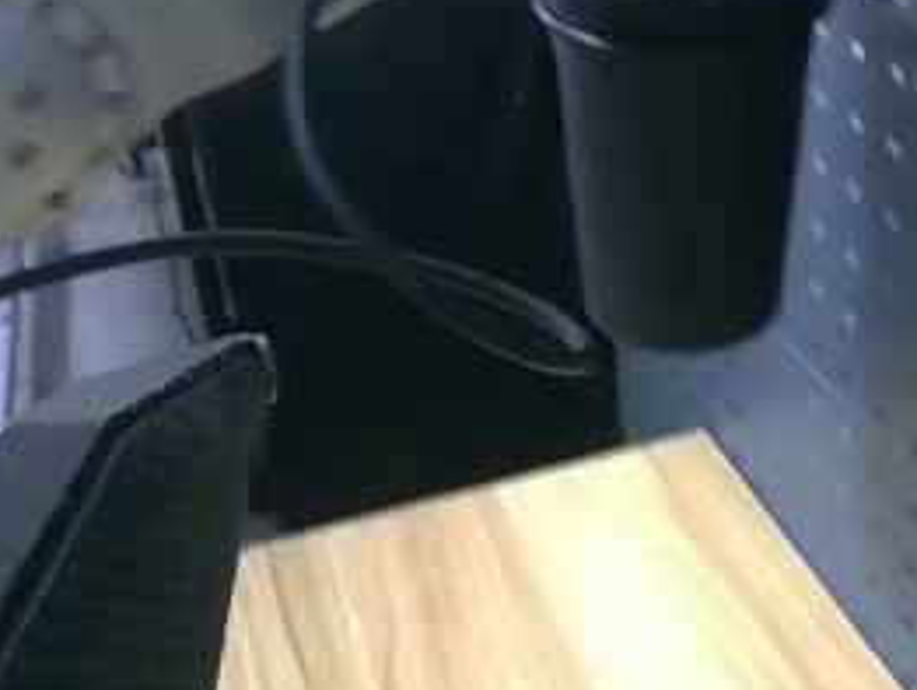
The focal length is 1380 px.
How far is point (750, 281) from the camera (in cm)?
38.2
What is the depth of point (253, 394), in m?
0.101
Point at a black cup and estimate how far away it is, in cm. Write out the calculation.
Pixel: (628, 57)
Edges: (565, 126), (799, 126)
Apparent size = 799 − 565 = 234 px
Real size ≈ 6.2 cm
Depth = focal length × real size / apparent size = 1380 × 6.2 / 234 = 36.6 cm
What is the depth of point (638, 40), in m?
0.339
